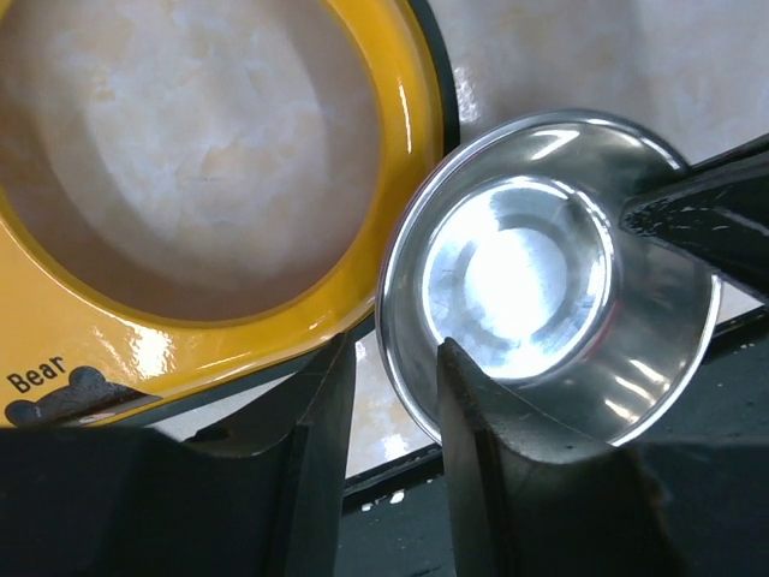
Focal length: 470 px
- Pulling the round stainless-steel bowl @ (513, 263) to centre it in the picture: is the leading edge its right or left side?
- left
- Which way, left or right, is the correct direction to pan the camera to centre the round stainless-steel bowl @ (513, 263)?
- right
